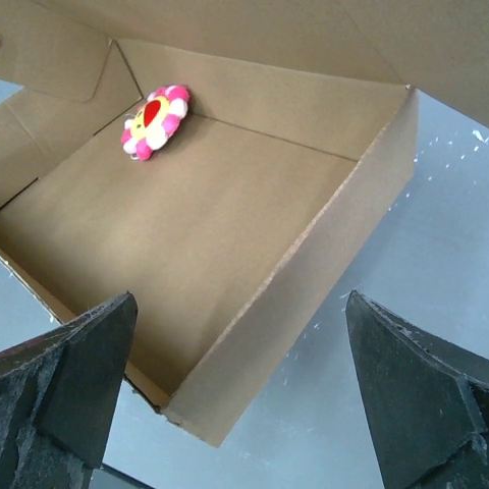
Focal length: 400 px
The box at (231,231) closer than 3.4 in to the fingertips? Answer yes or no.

No

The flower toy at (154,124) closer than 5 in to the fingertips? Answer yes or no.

No

